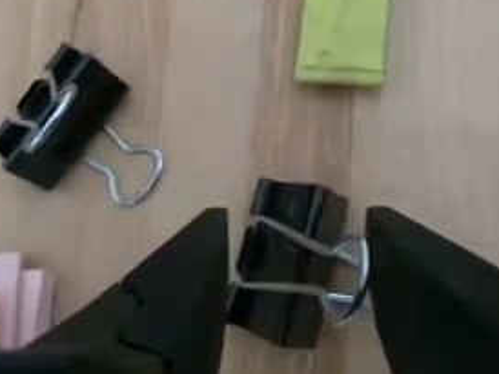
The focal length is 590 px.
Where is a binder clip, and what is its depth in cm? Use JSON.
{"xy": [66, 106], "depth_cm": 13.5}
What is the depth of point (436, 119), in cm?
13.0
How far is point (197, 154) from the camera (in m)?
0.138
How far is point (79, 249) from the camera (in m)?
0.138
